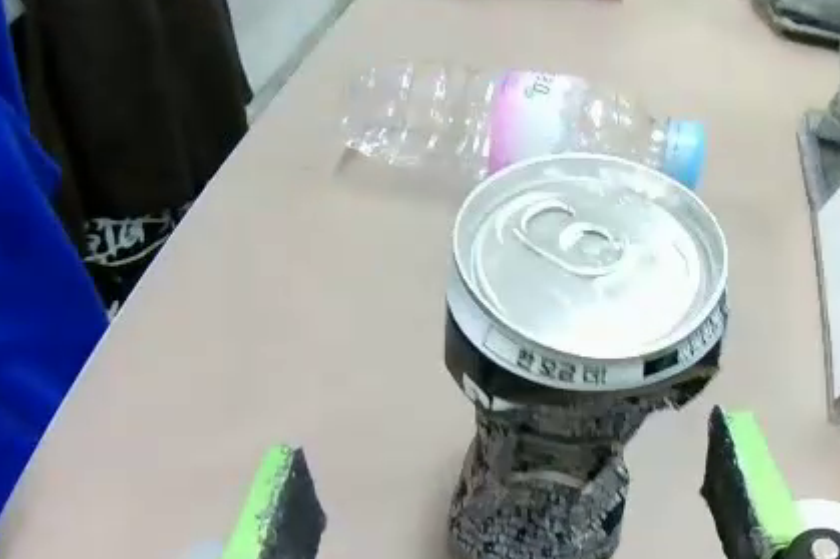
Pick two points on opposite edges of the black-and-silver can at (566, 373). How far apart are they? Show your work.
Actual span ~ 5.1 cm
Edges: (452, 373), (714, 373)
Apparent span = 714 - 452 = 262 px
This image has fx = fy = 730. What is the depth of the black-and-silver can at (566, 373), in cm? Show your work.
Depth = focal length * actual span / apparent span = 730 * 5.1 / 262 = 14.2 cm
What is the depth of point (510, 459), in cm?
16.9
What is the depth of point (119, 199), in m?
0.727
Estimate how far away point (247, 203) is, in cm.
34.0
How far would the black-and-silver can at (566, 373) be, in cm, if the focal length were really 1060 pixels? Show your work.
Depth = focal length * actual span / apparent span = 1060 * 5.1 / 262 = 20.6 cm
